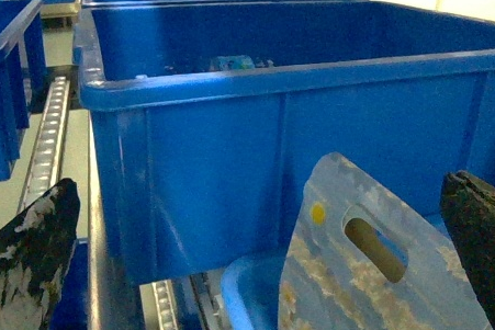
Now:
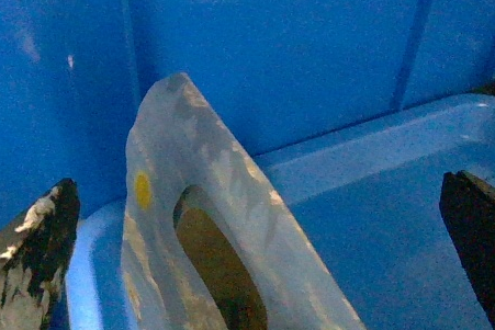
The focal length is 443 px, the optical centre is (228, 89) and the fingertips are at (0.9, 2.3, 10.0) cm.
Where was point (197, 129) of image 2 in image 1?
[354, 178]
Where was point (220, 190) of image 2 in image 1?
[372, 204]
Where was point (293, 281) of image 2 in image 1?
[418, 235]
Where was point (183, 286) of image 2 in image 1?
[350, 259]
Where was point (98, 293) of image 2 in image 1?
[246, 310]
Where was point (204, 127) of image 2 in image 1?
[359, 177]
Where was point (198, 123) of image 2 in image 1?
[354, 175]
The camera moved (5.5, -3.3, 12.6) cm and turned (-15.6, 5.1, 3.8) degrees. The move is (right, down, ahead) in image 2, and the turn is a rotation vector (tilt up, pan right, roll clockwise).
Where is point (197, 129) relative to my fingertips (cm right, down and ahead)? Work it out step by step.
Same point in image 1: (354, 178)
Lens distortion: small
Corrected for the turn = (354, 178) rotated by (15.6, -5.1, -3.8) degrees = (312, 49)
Disparity in x = 312 - 197 = 115 px
Pixels from centre = 312 - 228 = 84 px
Depth = (focal length * move right - pixels from centre * move ahead) / disparity = (443 * 5.5 - 84 * 12.6) / 115 = (2436.5 - 1058.4) / 115 = 1378.1 / 115 = 12.0 cm
Right of the camera = (x - centre x) * depth / focal length = (197 - 228) * 12.0 / 443 = -0.8 cm
Down from the camera = (y - centre y) * depth / focal length = (129 - 89) * 12.0 / 443 = 1.1 cm
From the fingertips = (right, down, depth) - fingertips = (-0.8, 1.1, 12.0) - (0.9, 2.3, 10.0) = (-1.7, -1.2, 2.0) cm
Between the fingers? no
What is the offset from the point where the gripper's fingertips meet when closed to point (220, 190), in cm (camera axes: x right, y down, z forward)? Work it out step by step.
Same point in image 1: (372, 204)
Lens distortion: small
Corrected for the turn = (372, 204) rotated by (15.6, -5.1, -3.8) degrees = (329, 72)
Disparity in y = 72 - 190 = -118 px
Pixels from centre = 72 - 89 = -17 px
Depth = (focal length * move down - pixels from centre * move ahead) / disparity = (443 * (-3.3) - (-17) * 12.6) / (-118) = (-1461.9 - (-214.2)) / (-118) = -1247.7 / (-118) = 10.6 cm
Right of the camera = (x - centre x) * depth / focal length = (220 - 228) * 10.6 / 443 = -0.2 cm
Down from the camera = (y - centre y) * depth / focal length = (190 - 89) * 10.6 / 443 = 2.4 cm
From the fingertips = (right, down, depth) - fingertips = (-0.2, 2.4, 10.6) - (0.9, 2.3, 10.0) = (-1.1, 0.1, 0.6) cm
Between the fingers? yes
